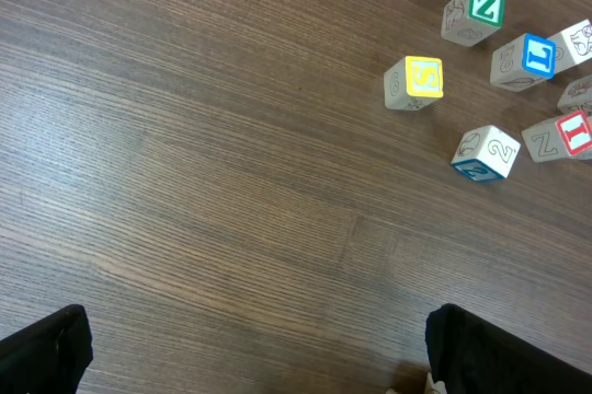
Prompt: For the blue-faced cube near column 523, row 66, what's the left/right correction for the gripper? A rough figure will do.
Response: Right 20 cm.

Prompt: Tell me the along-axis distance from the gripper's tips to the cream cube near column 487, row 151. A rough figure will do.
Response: 18 cm.

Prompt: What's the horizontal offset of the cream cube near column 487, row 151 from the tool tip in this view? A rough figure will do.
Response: Right 16 cm.

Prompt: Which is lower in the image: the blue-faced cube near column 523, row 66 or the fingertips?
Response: The fingertips.

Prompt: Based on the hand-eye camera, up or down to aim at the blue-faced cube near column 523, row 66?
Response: Up.

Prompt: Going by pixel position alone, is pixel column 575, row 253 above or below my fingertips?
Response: Above.

